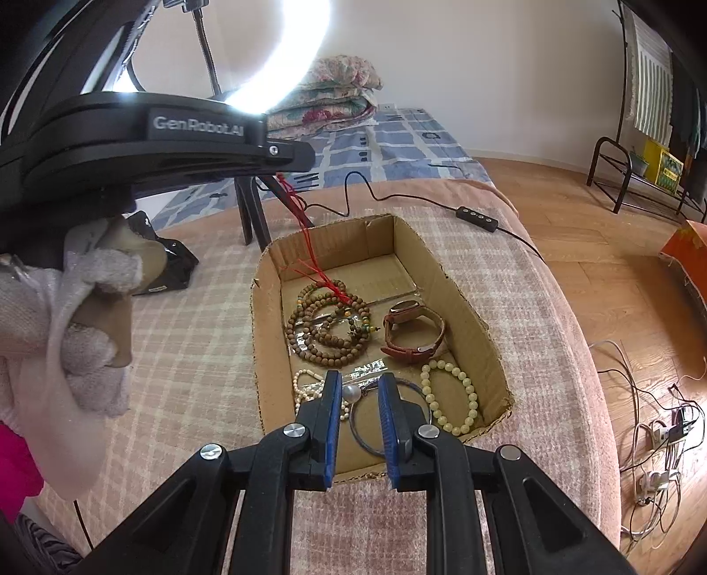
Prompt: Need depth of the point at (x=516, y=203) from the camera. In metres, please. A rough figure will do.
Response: about 1.00 metres

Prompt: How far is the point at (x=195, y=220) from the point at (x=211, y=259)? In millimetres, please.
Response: about 214 millimetres

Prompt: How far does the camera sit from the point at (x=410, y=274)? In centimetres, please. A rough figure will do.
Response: about 31 centimetres

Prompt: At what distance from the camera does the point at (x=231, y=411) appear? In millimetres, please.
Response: about 240 millimetres

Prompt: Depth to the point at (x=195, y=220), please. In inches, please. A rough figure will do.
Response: about 21 inches

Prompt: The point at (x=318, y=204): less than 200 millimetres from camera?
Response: no

